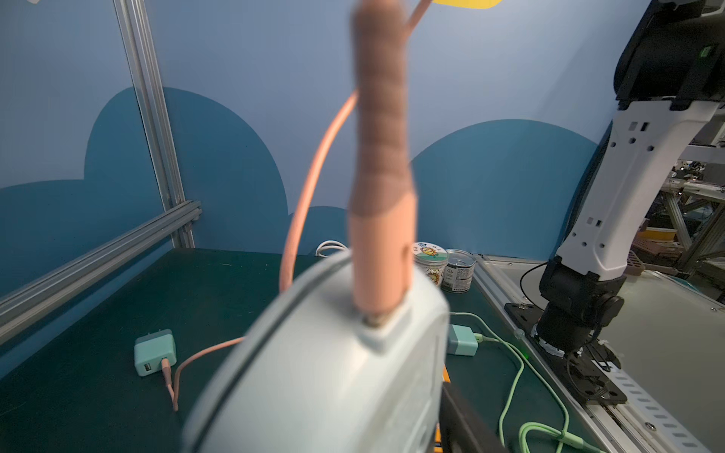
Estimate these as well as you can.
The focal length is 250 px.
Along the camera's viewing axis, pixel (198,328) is 386 millimeters out.
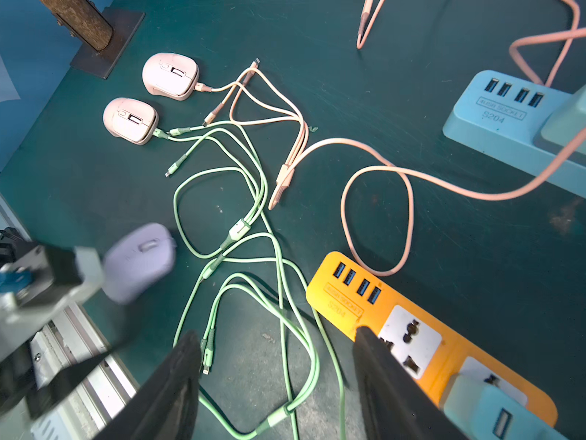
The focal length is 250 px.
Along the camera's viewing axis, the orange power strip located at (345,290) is 214 millimeters out.
